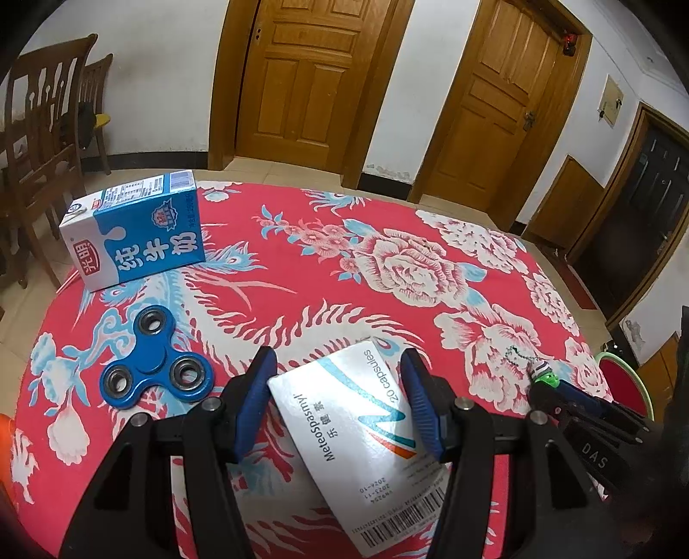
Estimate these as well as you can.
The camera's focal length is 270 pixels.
the surface at (243, 171) camera depth (mm) = 1498
3D dist the red floral tablecloth at (345, 258) to the surface at (367, 114) (mm) = 1430
point-to-point distance the blue fidget spinner at (155, 366)–the white medicine box at (358, 439) (mm) = 110
depth to the red floral tablecloth at (345, 258) (mm) = 224
the blue fidget spinner at (155, 366) depth (from camera) (mm) = 113
the surface at (221, 173) depth estimate (mm) = 1446
the surface at (367, 114) vs the white medicine box at (358, 439) farther = surface at (367, 114)
